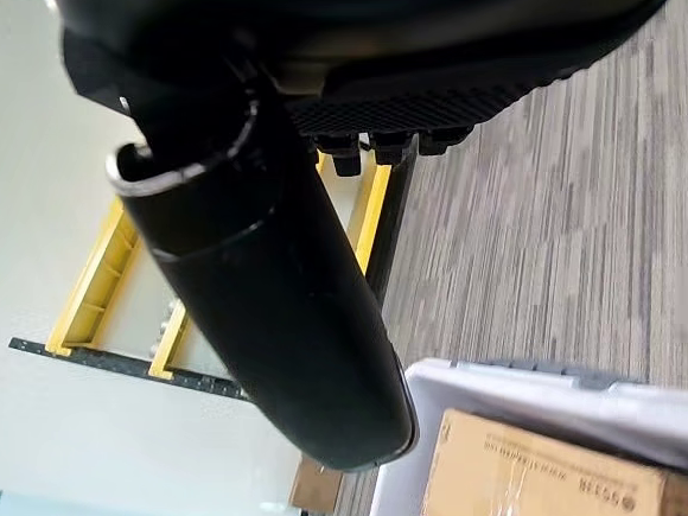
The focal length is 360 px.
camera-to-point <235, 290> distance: 57 millimetres
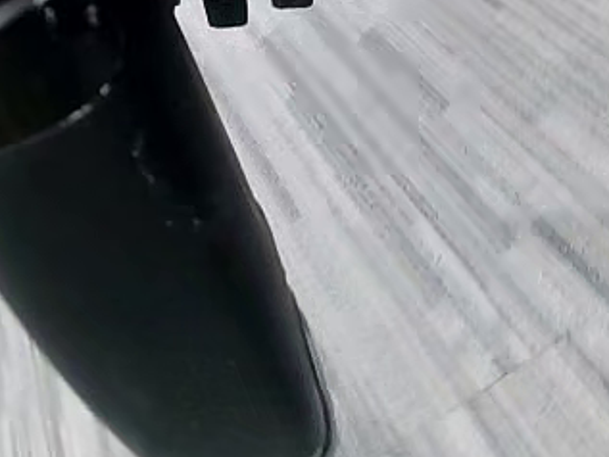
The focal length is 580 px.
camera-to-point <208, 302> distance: 67 millimetres
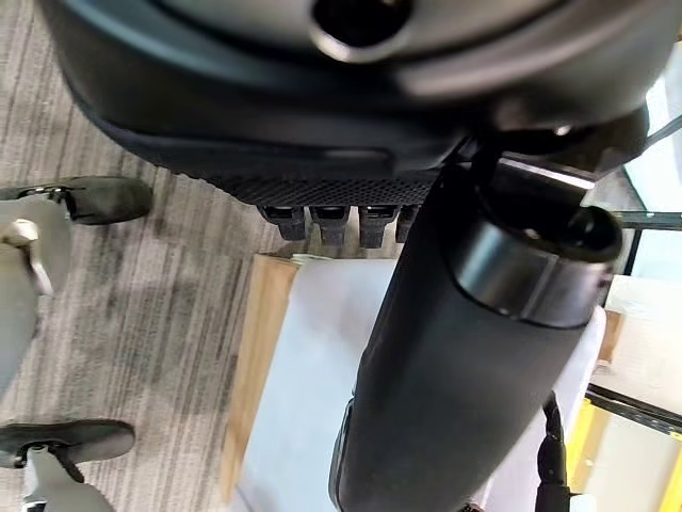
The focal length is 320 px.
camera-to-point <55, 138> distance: 436 millimetres
